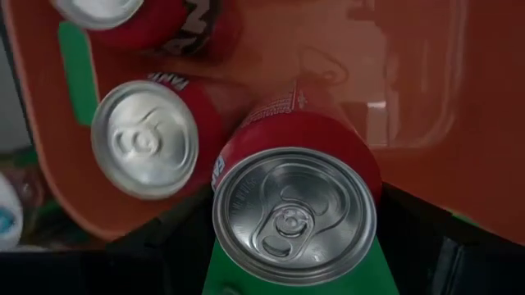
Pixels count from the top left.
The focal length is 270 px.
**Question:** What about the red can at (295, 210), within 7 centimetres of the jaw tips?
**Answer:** yep

